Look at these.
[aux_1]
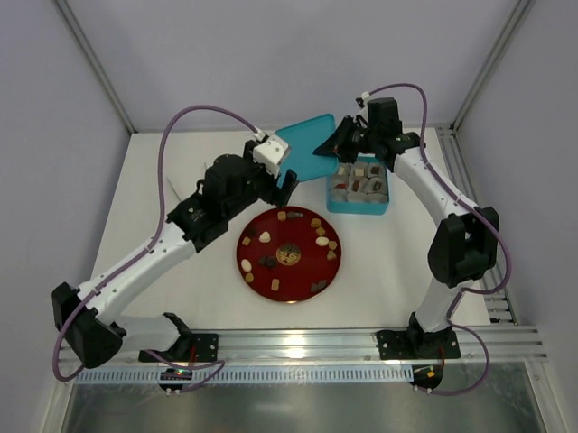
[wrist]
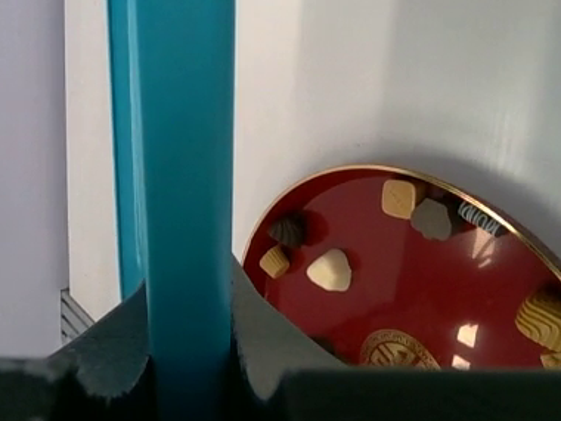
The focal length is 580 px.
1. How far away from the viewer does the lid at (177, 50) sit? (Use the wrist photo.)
2.6 in.
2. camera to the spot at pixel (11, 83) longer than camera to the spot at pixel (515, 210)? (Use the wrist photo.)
Yes.
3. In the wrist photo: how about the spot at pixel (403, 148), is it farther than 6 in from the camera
Yes.
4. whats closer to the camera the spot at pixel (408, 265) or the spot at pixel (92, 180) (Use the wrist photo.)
The spot at pixel (408, 265).
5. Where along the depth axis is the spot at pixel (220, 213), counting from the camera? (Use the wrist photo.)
2.9 in.
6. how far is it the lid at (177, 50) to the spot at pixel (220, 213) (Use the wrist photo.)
0.8 in.
